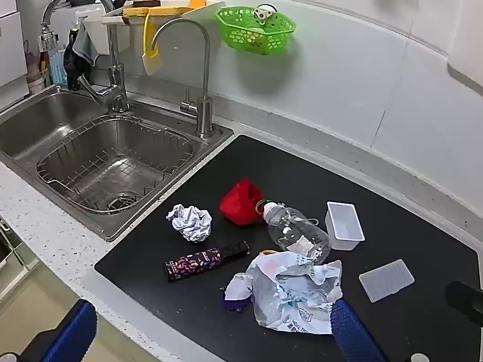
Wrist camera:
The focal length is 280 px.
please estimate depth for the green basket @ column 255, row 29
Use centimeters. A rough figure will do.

42

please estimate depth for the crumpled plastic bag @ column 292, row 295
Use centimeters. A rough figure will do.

32

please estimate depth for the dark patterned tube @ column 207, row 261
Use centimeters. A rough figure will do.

38

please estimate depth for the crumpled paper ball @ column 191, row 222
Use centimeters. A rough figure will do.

40

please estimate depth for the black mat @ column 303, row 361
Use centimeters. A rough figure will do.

30

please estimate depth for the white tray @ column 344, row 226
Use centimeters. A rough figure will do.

43

